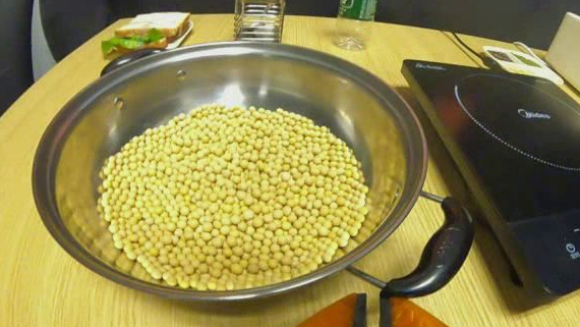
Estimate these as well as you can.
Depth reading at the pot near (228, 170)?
25.5 cm
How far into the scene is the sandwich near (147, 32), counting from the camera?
44.0 cm
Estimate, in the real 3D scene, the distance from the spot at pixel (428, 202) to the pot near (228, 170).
16.7 cm
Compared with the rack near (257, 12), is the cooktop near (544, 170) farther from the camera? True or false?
False
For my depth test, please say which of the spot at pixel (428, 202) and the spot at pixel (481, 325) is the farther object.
The spot at pixel (428, 202)
